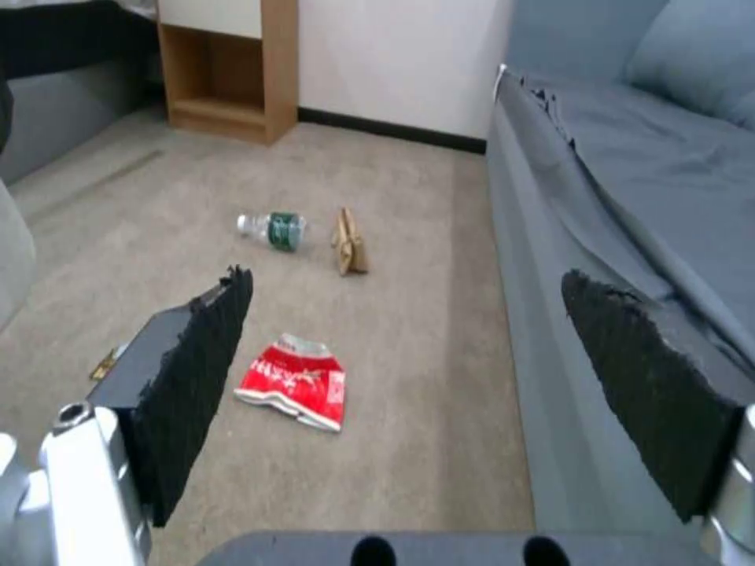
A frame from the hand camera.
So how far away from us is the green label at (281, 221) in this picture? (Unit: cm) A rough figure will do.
roughly 87 centimeters
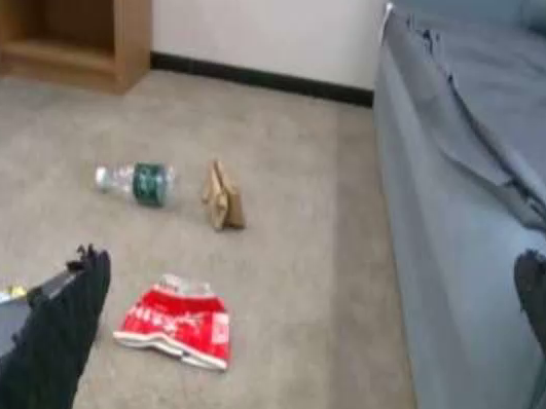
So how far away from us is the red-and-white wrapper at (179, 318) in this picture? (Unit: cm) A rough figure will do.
roughly 75 centimeters
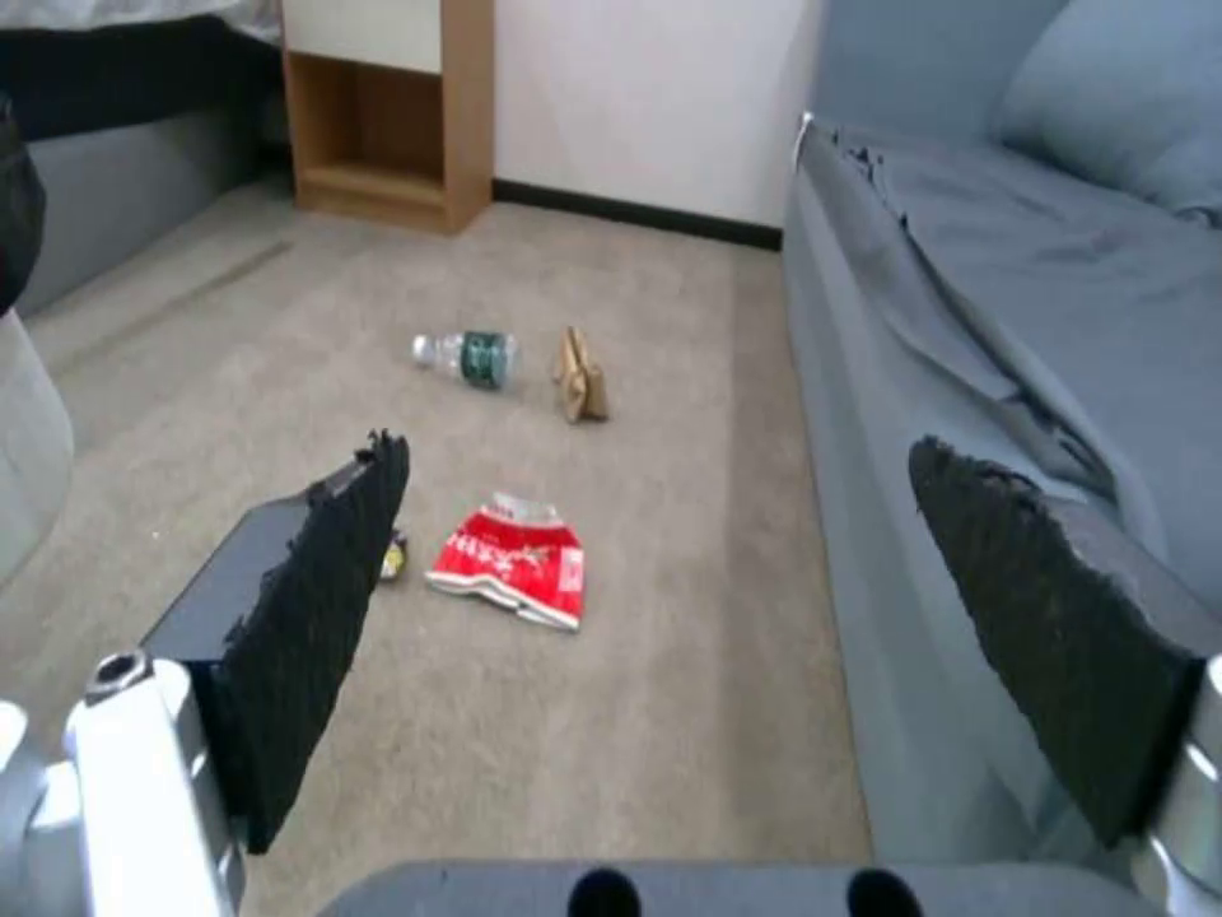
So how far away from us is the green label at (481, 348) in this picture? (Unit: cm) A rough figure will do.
roughly 95 centimeters
